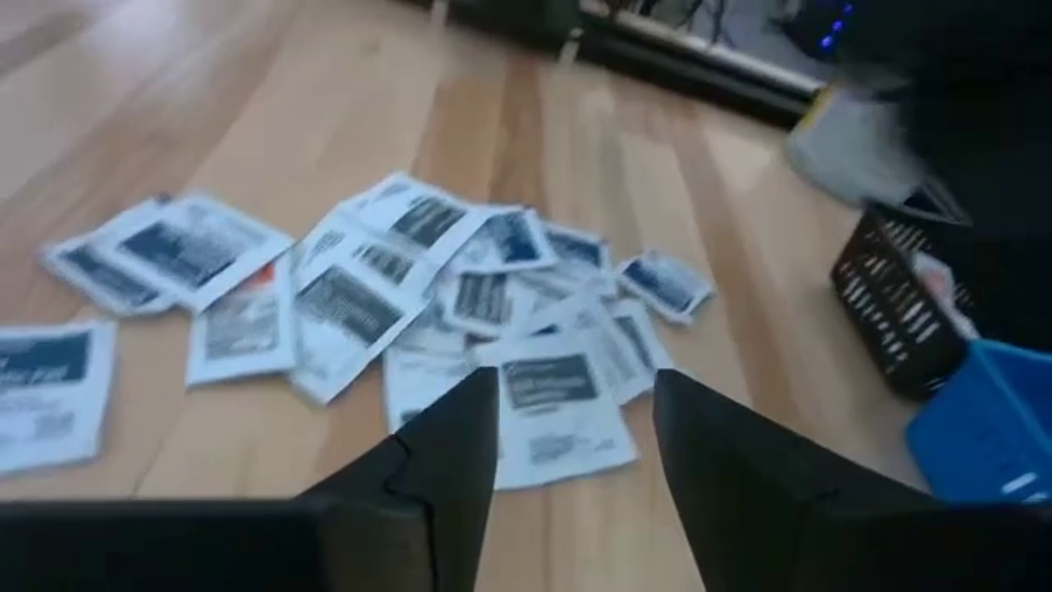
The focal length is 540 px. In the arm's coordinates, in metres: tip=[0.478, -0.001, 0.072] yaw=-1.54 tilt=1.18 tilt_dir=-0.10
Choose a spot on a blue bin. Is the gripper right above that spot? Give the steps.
Blue bin: pixel (980, 430)
Going straight down, the gripper lands at: (481, 540)
Error right in the picture ≈ 0.198 m
Error up in the picture ≈ 0.054 m
Picture right, in the arm's axes = (cos(yaw), sin(yaw)) = (cos(-1.54), sin(-1.54)) = (0.031, -1.000)
Picture up, in the arm's axes = (-sin(yaw), cos(yaw)) = (1.000, 0.031)
Move = error right × picture right + error up × picture up = 0.198 × (0.031, -1.000) + 0.054 × (1.000, 0.031) = (0.060, -0.196) m
New position = tip + move = (0.478, -0.001) + (0.060, -0.196) = (0.538, -0.197) m
Length of the move = √(0.060² + (-0.196)²) = 0.205 m
Lined up (within 0.02 m)? 0.205 ≥ 0.02, so no
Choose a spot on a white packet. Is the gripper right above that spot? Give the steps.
White packet: pixel (56, 359)
Going straight down, the gripper lands at: (481, 540)
Error right in the picture ≈ -0.137 m
Error up in the picture ≈ 0.037 m
Picture right, in the arm's axes = (cos(yaw), sin(yaw)) = (cos(-1.54), sin(-1.54)) = (0.031, -1.000)
Picture up, in the arm's axes = (-sin(yaw), cos(yaw)) = (1.000, 0.031)
Move = error right × picture right + error up × picture up = -0.137 × (0.031, -1.000) + 0.037 × (1.000, 0.031) = (0.033, 0.138) m
New position = tip + move = (0.478, -0.001) + (0.033, 0.138) = (0.511, 0.137) m
Length of the move = √(0.033² + 0.138²) = 0.142 m
Lined up (within 0.02 m)? 0.142 ≥ 0.02, so no
